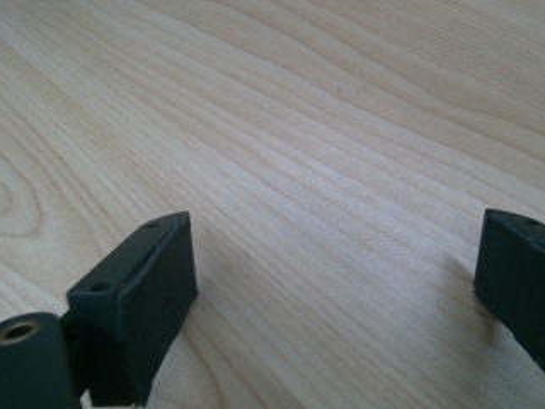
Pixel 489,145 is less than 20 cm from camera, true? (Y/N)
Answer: Y
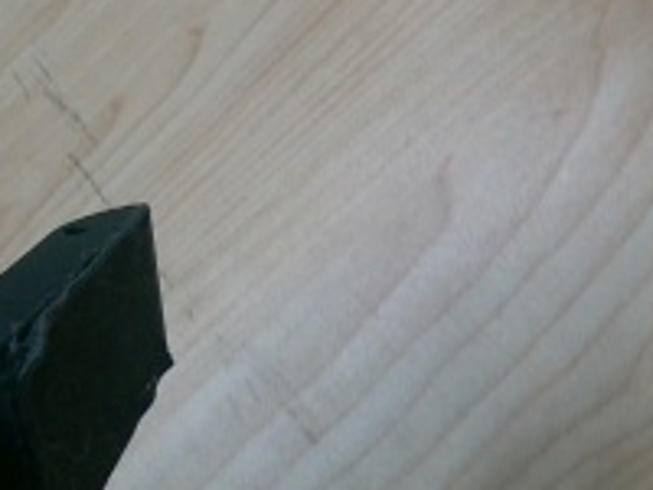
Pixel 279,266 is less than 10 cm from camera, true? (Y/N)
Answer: N
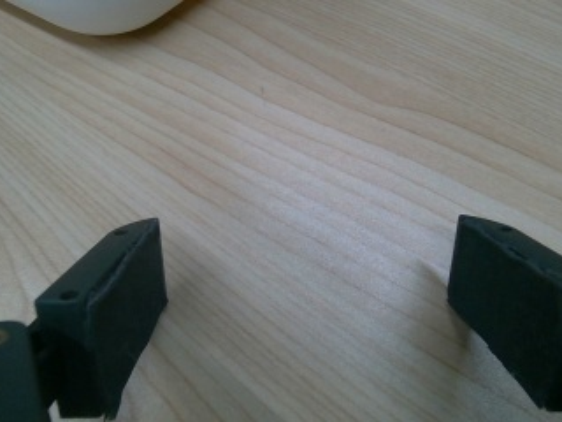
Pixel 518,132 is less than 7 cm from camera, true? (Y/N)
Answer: N
